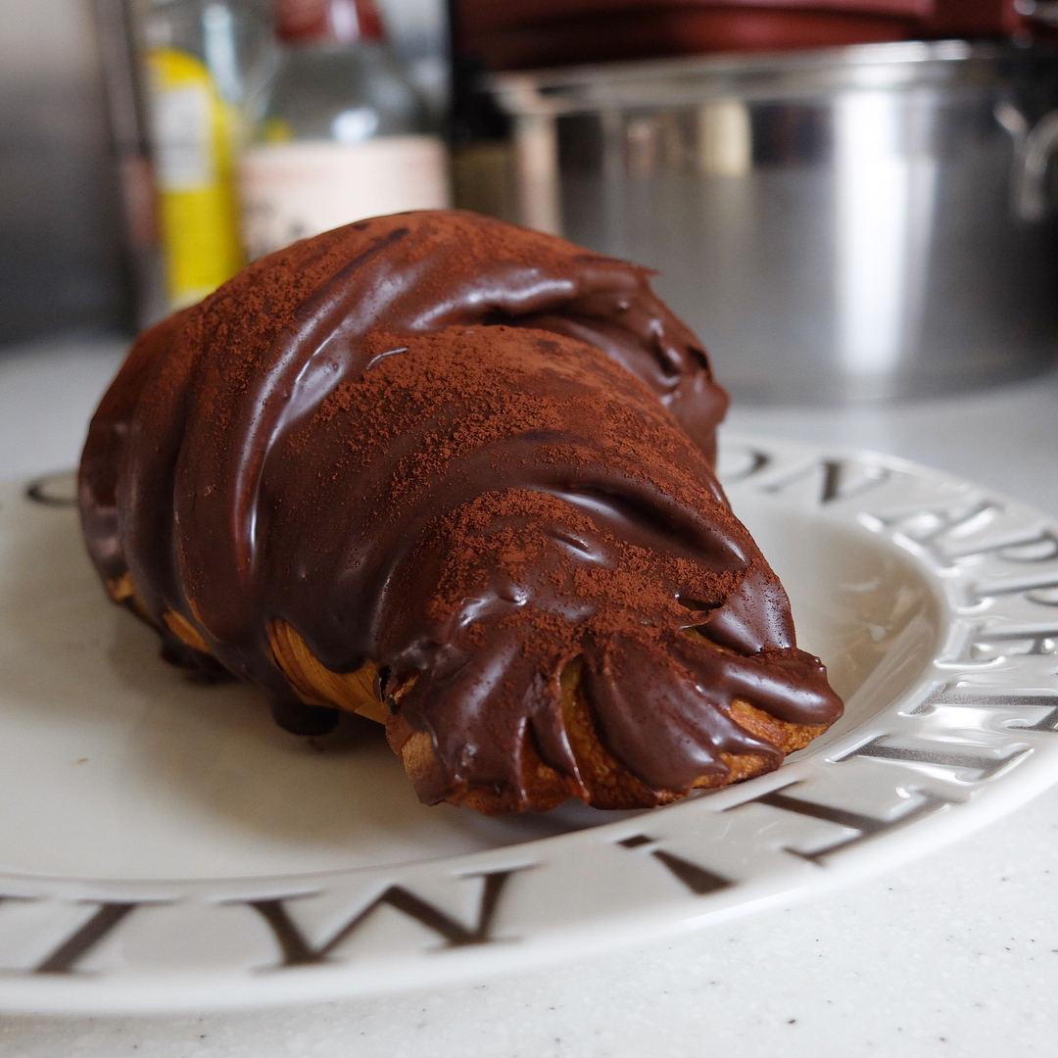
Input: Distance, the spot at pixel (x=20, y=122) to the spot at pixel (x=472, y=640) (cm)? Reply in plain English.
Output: Going straight from the spot at pixel (x=20, y=122) to the spot at pixel (x=472, y=640) covers 51.1 centimetres.
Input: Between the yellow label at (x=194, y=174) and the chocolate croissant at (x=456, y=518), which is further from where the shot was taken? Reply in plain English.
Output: Comparing the chocolate croissant at (x=456, y=518) with the yellow label at (x=194, y=174), the object at greater depth is the yellow label.
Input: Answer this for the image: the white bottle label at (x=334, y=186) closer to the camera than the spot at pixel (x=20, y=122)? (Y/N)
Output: Y.
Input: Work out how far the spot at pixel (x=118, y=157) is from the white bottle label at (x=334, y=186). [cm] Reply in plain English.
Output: The distance separating the spot at pixel (x=118, y=157) and the white bottle label at (x=334, y=186) is roughly 22.4 centimetres.
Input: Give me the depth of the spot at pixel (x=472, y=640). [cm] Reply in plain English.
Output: The z-distance from the camera to the spot at pixel (x=472, y=640) is 27.0 centimetres.
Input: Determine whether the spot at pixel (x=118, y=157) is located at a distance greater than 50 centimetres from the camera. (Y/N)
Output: Y.
